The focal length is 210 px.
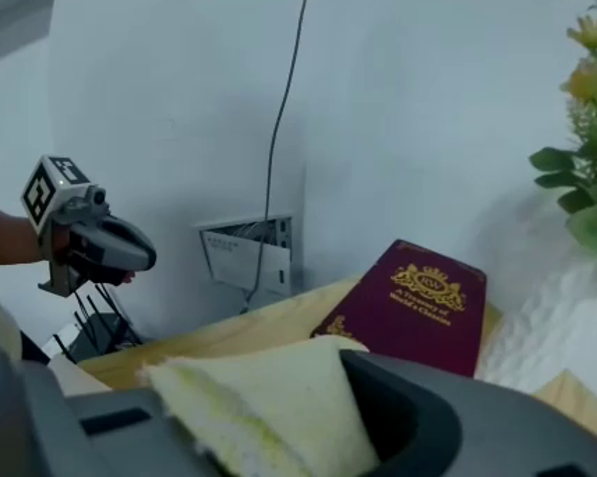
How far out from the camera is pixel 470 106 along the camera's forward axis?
21.7 centimetres

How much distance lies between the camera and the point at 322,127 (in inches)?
23.02

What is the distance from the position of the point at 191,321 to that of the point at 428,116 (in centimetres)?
95.0

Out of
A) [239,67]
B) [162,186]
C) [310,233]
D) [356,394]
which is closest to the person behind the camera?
[356,394]

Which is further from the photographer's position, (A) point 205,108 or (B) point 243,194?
(B) point 243,194

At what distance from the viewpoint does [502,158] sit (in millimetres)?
193

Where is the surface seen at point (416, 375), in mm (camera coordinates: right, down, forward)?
(42, 52, 61)

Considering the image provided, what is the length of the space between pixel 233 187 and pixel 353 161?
34.4 centimetres

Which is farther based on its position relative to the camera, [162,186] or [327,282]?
[327,282]

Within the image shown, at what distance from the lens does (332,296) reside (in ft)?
0.958

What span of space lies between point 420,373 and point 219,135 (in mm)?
620

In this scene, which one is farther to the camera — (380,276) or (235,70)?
(235,70)

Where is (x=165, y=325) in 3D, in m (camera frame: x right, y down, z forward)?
(-0.516, 0.320, 0.723)

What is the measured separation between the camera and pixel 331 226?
2.185ft

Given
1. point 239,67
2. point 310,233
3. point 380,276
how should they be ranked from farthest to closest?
1. point 310,233
2. point 239,67
3. point 380,276

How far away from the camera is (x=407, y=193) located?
36.8 cm

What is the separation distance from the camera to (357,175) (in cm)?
50.0

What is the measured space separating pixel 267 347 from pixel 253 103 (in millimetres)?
565

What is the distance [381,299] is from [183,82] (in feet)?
2.043

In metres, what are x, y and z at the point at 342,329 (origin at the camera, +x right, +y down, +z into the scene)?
(0.041, 0.091, 0.193)

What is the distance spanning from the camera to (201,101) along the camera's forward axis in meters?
0.469

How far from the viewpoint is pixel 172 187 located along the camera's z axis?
542 mm

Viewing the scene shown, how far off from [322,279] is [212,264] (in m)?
0.394
